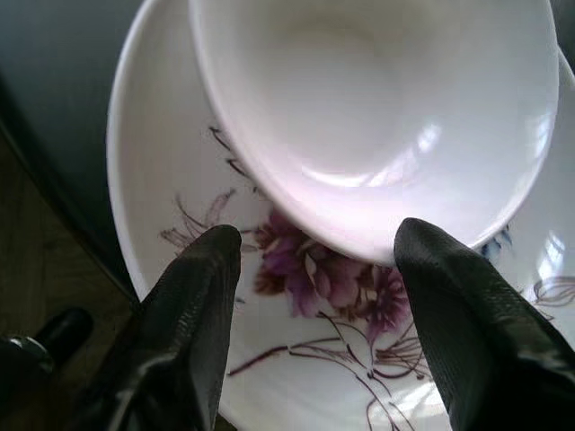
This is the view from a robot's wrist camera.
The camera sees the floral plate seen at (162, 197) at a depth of 0.12 metres.
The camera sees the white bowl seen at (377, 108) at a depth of 0.14 metres.
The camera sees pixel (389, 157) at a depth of 0.14 metres.
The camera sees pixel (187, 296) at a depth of 0.07 metres.
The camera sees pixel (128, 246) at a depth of 0.10 metres.
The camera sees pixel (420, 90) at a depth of 0.14 metres.
